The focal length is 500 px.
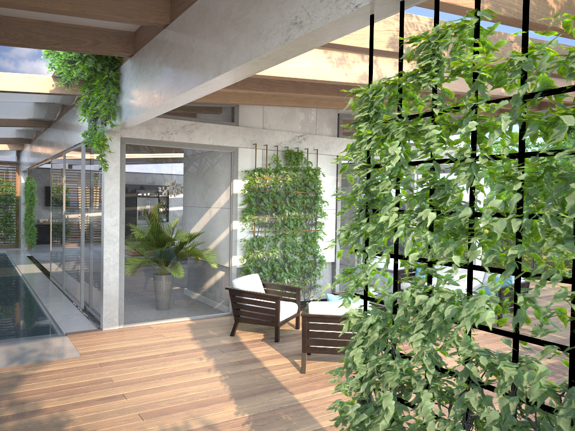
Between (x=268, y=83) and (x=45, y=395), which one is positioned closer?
(x=45, y=395)

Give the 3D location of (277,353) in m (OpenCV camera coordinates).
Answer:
(-0.12, 1.64, 5.90)

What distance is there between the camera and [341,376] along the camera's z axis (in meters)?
2.49

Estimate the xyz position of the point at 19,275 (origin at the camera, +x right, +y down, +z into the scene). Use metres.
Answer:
(-6.46, 1.45, 12.00)

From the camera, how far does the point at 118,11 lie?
14.3 feet

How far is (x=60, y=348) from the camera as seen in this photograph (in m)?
5.95

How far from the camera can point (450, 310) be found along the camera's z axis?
194 centimetres

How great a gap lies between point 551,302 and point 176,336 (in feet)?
18.4

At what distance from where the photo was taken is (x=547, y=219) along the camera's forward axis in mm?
1628

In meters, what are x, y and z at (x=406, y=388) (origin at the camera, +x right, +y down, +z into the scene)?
(0.52, 0.76, 2.19)

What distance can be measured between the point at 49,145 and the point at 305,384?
29.7 feet

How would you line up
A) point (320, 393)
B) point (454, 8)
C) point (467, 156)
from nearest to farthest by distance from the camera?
point (467, 156) → point (454, 8) → point (320, 393)

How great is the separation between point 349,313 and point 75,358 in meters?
4.34

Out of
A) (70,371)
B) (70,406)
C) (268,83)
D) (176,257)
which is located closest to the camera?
(70,406)

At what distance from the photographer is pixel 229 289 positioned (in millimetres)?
6601

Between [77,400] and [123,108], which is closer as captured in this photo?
[77,400]

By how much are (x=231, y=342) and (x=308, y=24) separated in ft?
15.1

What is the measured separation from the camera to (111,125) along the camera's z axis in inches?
235

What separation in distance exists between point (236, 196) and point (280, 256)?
4.29 ft

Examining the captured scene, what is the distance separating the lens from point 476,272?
27.6ft

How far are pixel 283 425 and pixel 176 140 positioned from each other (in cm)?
458

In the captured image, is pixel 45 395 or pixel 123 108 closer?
pixel 45 395

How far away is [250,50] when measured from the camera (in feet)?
10.6
